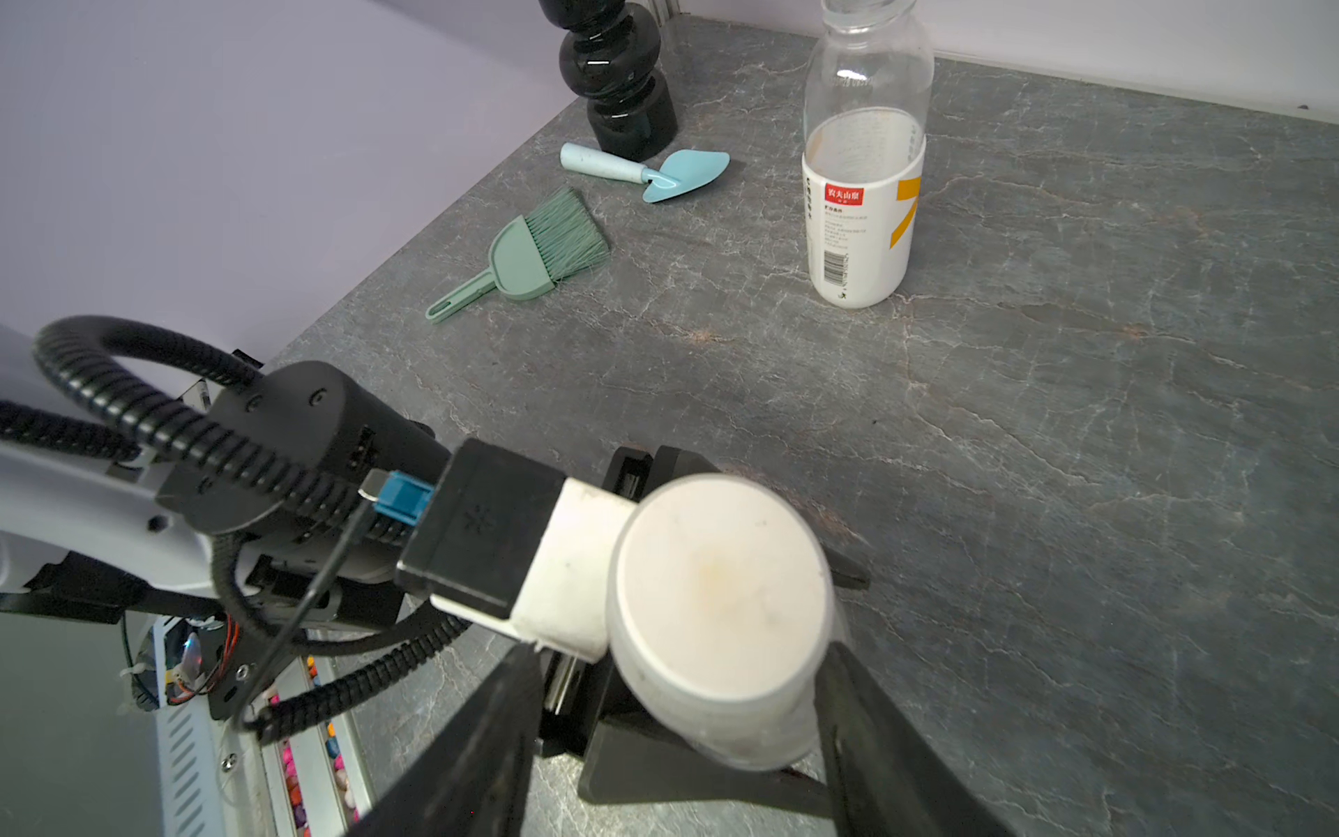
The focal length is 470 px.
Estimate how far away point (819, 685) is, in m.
0.090
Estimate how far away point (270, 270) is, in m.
0.529
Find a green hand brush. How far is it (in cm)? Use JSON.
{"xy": [551, 242], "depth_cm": 47.4}
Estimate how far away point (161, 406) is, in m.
0.106
